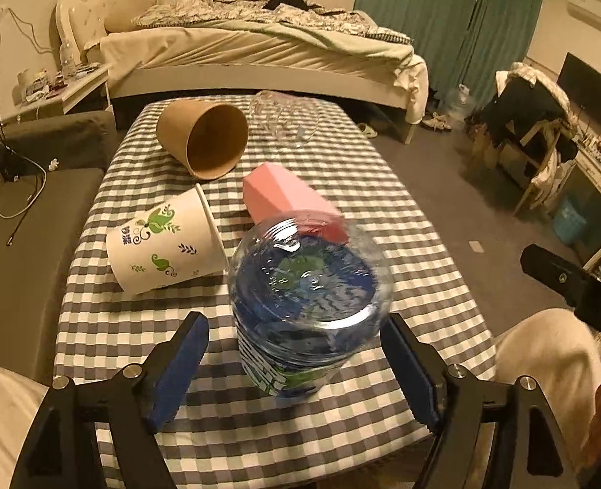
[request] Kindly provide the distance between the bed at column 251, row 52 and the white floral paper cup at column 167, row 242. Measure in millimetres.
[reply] 1346 millimetres
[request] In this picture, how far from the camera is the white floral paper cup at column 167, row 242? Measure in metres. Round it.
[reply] 0.16 metres
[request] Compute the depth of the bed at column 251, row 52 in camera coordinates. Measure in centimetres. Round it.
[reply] 110 centimetres
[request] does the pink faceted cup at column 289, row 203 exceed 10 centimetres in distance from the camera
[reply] Yes
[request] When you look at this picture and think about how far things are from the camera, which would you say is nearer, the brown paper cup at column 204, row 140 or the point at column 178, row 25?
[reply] The brown paper cup at column 204, row 140
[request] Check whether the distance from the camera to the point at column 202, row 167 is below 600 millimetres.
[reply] Yes
